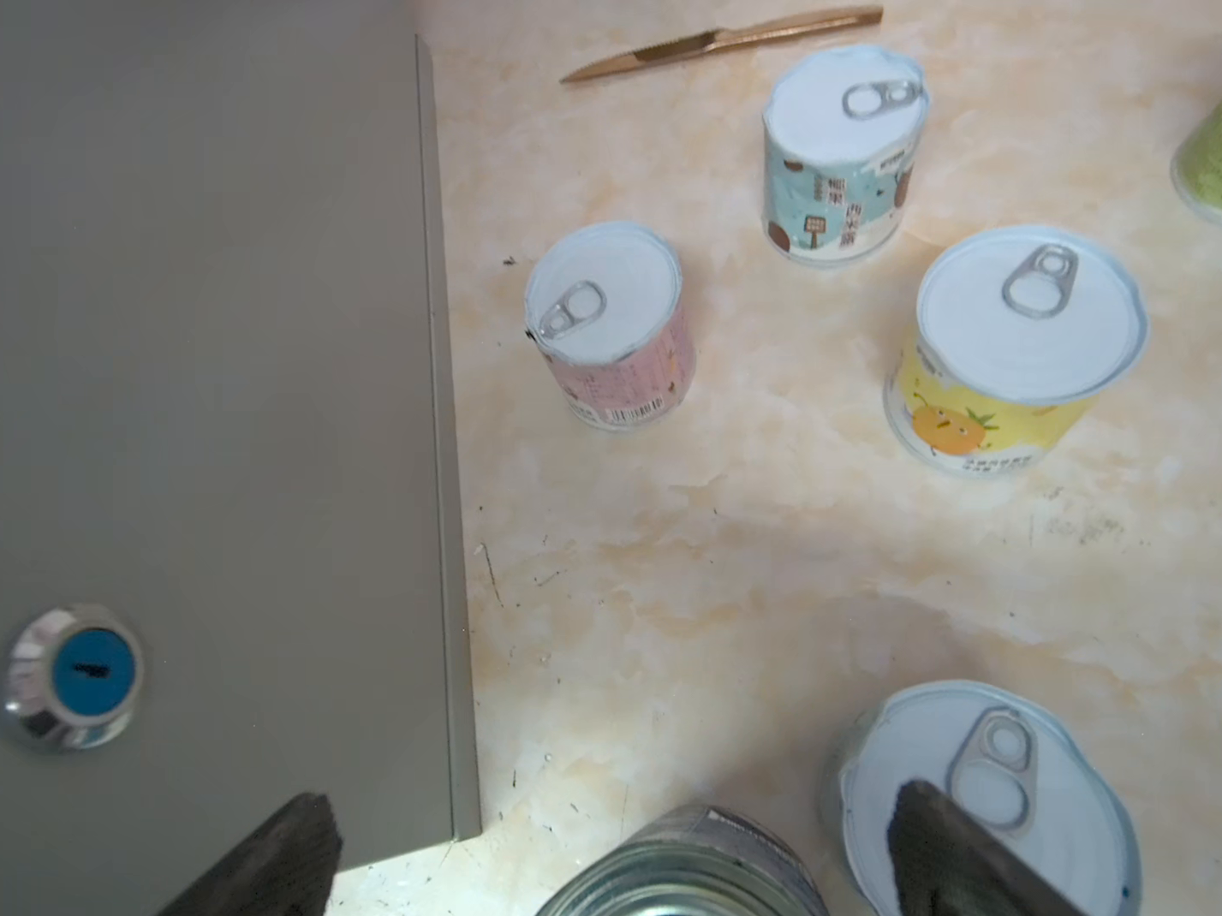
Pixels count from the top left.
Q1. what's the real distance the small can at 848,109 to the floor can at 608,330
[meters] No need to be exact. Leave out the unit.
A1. 0.15

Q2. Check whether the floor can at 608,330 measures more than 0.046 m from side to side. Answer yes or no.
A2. yes

